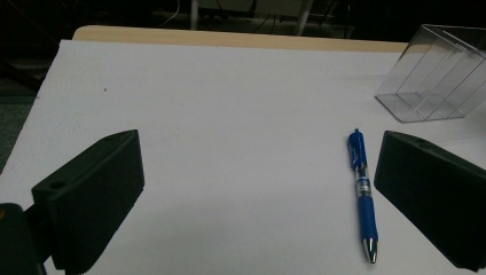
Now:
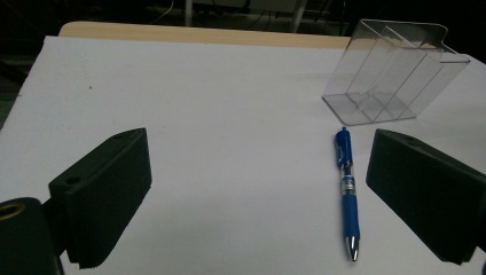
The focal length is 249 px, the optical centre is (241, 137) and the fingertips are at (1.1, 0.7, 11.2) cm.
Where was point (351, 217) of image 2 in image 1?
[368, 219]
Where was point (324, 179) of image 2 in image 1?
[340, 181]
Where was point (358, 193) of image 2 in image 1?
[374, 194]
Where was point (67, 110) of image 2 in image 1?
[83, 112]
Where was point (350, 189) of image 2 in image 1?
[366, 191]
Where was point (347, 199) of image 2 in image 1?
[363, 201]
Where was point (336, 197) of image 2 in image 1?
[352, 199]
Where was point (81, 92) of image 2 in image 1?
[97, 94]
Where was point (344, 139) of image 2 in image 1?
[357, 140]
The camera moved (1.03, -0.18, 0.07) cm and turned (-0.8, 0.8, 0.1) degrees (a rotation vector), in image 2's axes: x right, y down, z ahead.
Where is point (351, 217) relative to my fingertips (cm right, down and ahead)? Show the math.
Match in image 1: (368, 219)
Lens distortion: small
Corrected for the turn = (368, 219) rotated by (0.8, -0.8, -0.1) degrees = (363, 214)
Parallax in x = 363 - 351 = 12 px
Pixels from centre = 363 - 241 = 122 px
Depth = (focal length · move right - pixels from centre · move ahead) / parallax = (249 · 1.03 - 122 · 0.07) / 12 = (256.47 - 8.54) / 12 = 247.93 / 12 = 20.7 cm
Right of the camera = (x - centre x) · depth / focal length = (351 - 241) · 20.7 / 249 = 9.1 cm
Down from the camera = (y - centre y) · depth / focal length = (217 - 137) · 20.7 / 249 = 6.7 cm
From the fingertips = (right, down, depth) - fingertips = (9.1, 6.7, 20.7) - (1.1, 0.7, 11.2) = (8.0, 6.0, 9.5) cm
Between the fingers? no
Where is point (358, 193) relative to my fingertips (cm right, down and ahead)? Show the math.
Match in image 1: (374, 194)
Lens distortion: small, but the parallax is too slight for a reliable depth
Estimated depth ≈ 22.7 cm
Right of the camera = (x - centre x) · depth / focal length = (358 - 241) · 22.7 / 249 = 10.7 cm
Down from the camera = (y - centre y) · depth / focal length = (193 - 137) · 22.7 / 249 = 5.1 cm
From the fingertips = (right, down, depth) - fingertips = (10.7, 5.1, 22.7) - (1.1, 0.7, 11.2) = (9.6, 4.4, 11.5) cm
Between the fingers? no
